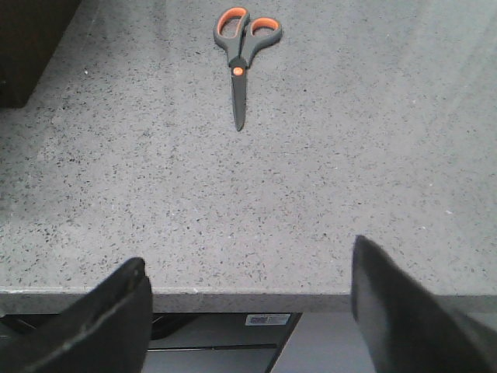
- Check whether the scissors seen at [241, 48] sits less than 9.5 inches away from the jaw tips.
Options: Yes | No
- No
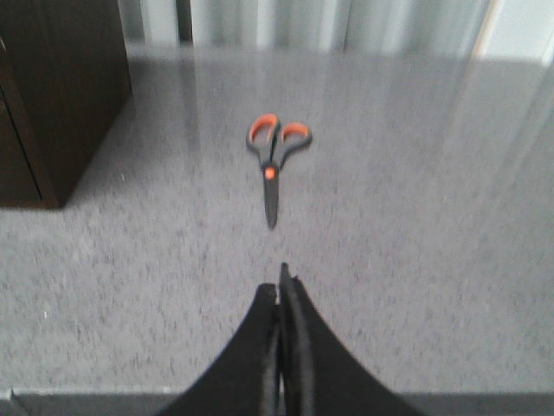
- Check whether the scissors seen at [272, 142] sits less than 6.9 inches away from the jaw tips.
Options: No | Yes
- No
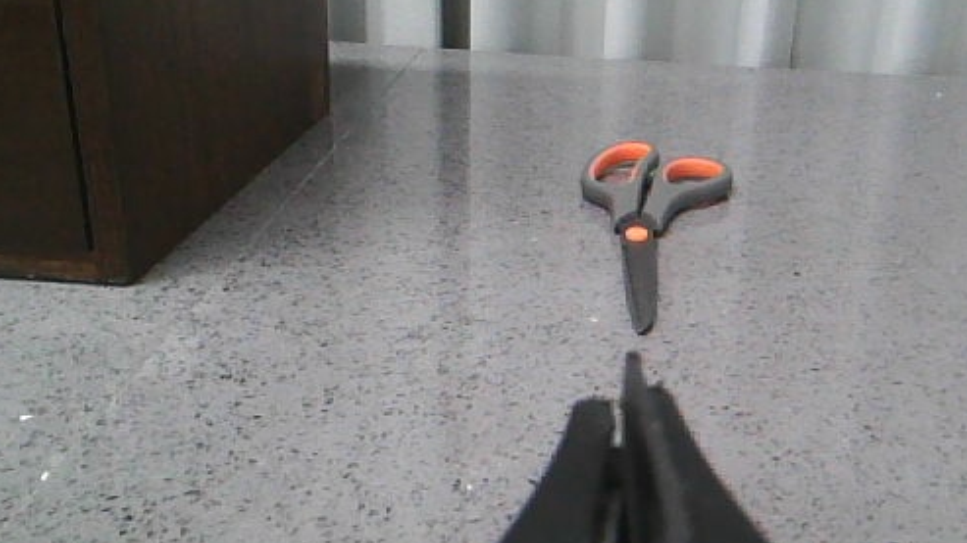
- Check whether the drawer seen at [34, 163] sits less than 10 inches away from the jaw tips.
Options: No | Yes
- No
